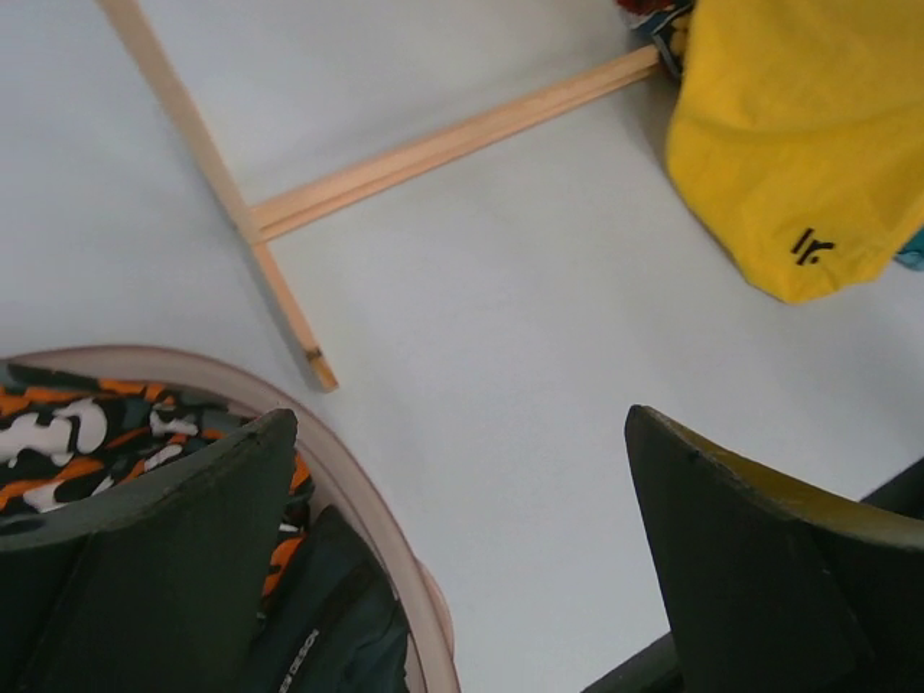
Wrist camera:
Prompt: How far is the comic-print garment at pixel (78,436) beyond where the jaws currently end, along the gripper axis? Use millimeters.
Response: 98 mm.

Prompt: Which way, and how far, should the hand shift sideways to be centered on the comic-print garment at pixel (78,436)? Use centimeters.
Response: 23.7 cm to the left.

